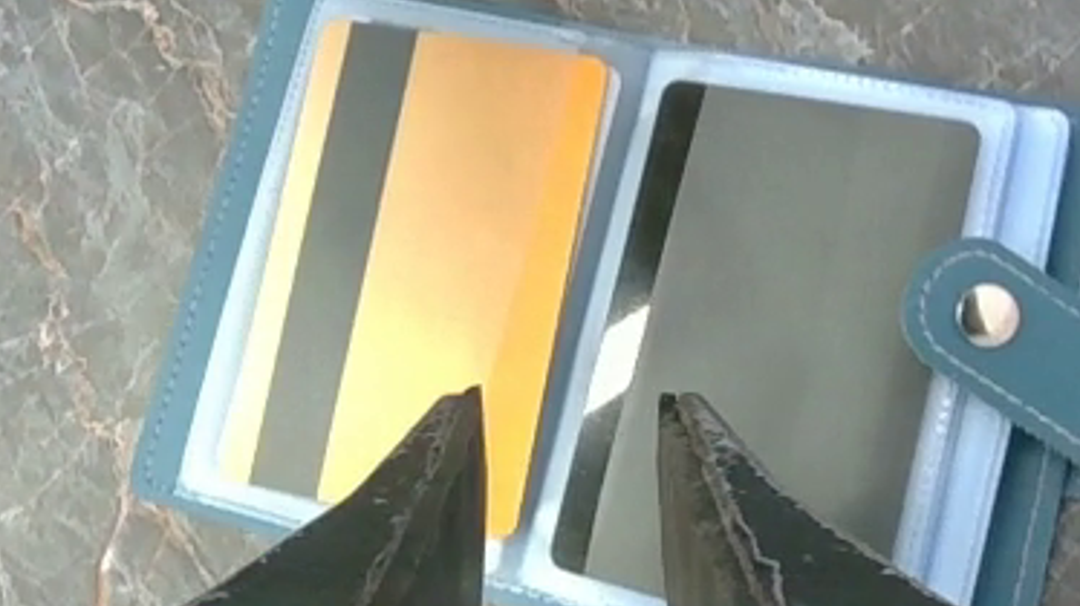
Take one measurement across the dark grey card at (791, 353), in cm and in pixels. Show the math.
Actual span ≈ 5.2 cm
Edge pixels: (613, 313), (928, 385)
Span in pixels = √((928 - 613)² + (385 - 313)²) = 323 px
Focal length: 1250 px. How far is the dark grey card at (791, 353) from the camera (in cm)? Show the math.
Distance from the camera = focal length × actual span / span in pixels = 1250 × 5.2 / 323 = 20.1 cm
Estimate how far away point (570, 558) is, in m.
0.20
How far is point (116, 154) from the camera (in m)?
0.25
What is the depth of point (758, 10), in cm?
22.7
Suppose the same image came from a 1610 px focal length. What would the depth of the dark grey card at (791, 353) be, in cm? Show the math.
Distance from the camera = focal length × actual span / span in pixels = 1610 × 5.2 / 323 = 25.9 cm
